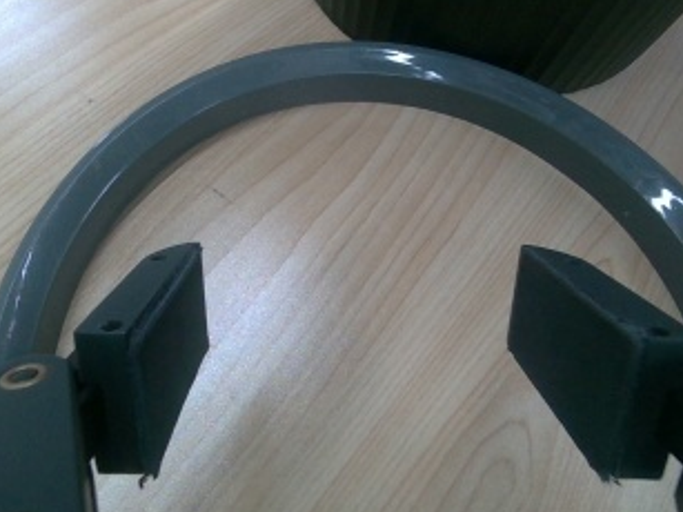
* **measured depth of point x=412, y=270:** 182 mm
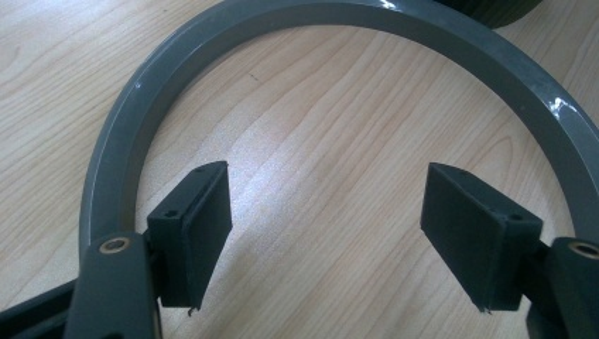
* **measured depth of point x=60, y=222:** 134 mm
